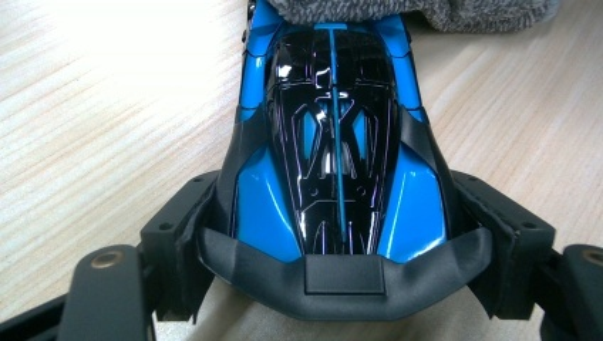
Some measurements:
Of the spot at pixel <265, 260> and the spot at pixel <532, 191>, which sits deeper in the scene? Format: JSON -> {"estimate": "spot at pixel <532, 191>"}
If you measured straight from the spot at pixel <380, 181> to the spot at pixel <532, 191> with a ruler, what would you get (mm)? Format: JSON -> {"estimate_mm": 76}
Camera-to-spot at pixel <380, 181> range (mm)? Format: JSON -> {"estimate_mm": 75}
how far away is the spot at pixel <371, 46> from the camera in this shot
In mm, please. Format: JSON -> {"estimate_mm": 92}
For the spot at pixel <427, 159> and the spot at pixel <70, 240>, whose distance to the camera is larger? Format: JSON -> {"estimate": "spot at pixel <70, 240>"}
